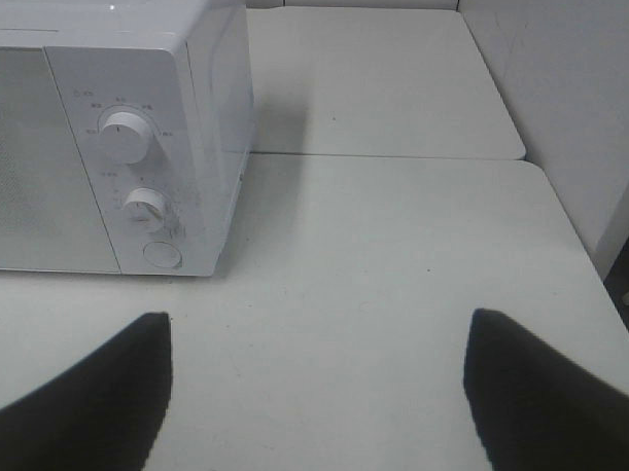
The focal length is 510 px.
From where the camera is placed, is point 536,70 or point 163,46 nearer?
point 163,46

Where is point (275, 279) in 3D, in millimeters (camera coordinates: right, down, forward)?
(-41, 46, 539)

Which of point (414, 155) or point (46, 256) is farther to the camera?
point (414, 155)

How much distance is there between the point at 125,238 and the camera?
486 millimetres

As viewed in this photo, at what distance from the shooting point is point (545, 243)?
58.5 cm

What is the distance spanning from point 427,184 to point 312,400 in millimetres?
336

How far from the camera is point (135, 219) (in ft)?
1.462

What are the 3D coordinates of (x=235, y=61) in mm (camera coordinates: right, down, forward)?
(-89, -197, 574)

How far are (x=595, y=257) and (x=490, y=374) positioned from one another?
1.768 feet

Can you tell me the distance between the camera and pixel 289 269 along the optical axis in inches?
21.57

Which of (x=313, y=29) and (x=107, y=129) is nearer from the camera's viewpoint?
(x=107, y=129)

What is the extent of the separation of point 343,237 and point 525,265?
0.199 m

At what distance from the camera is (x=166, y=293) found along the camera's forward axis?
0.524 m

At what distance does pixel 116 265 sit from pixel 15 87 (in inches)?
7.56

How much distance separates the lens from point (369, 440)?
1.359 feet

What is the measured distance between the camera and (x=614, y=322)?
1.650 feet

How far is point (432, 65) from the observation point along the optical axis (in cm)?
91.7
